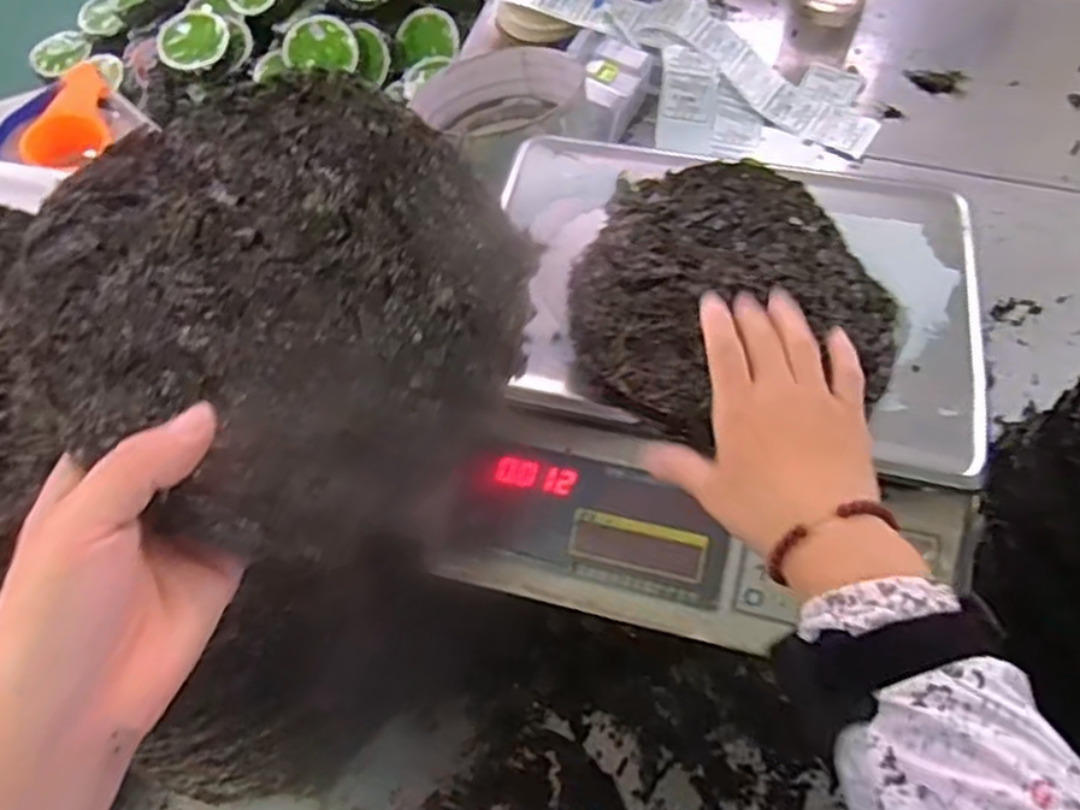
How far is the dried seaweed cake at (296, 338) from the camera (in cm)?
31.8
